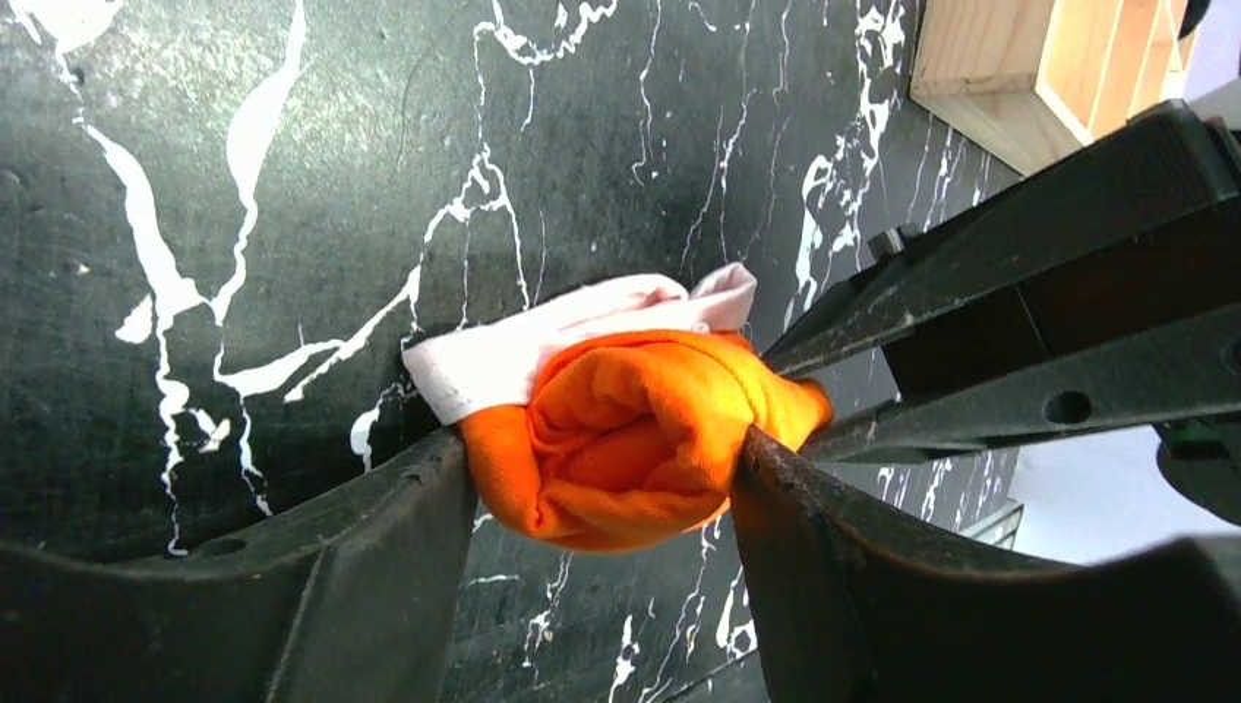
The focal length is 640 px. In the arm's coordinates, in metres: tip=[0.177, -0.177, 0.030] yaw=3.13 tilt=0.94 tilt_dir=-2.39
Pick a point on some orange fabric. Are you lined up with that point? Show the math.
Orange fabric: at (600, 465)
Spot straight below the gripper: (598, 432)
Gap right in the picture: about -0.011 m
Gap up in the picture: about 0.000 m
Picture right, in the arm's axes = (cos(yaw), sin(yaw)) = (cos(3.13), sin(3.13)) = (-1.000, 0.012)
Picture up, in the arm's axes = (-sin(yaw), cos(yaw)) = (-0.012, -1.000)
Move = gap right * picture right + gap up * picture up = -0.011 * (-1.000, 0.012) + 0.000 * (-0.012, -1.000) = (0.011, 0.000) m
Target = tip + move = (0.177, -0.177) + (0.011, 0.000) = (0.188, -0.177) m
Distance to move = sqrt(0.011^2 + 0.000^2) = 0.011 m
Lined up (within 0.02 m)? 0.011 < 0.02, so yes
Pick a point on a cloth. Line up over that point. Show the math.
Cloth: at (471, 366)
Spot straight below the gripper: (598, 432)
Gap right in the picture: about -0.025 m
Gap up in the picture: about 0.019 m
Picture right, in the arm's axes = (cos(yaw), sin(yaw)) = (cos(3.13), sin(3.13)) = (-1.000, 0.012)
Picture up, in the arm's axes = (-sin(yaw), cos(yaw)) = (-0.012, -1.000)
Move = gap right * picture right + gap up * picture up = -0.025 * (-1.000, 0.012) + 0.019 * (-0.012, -1.000) = (0.025, -0.019) m
Target = tip + move = (0.177, -0.177) + (0.025, -0.019) = (0.202, -0.196) m
Distance to move = sqrt(0.025^2 + (-0.019)^2) = 0.031 m
Lined up to begin with (within 0.02 m)? 0.031 >= 0.02, so no
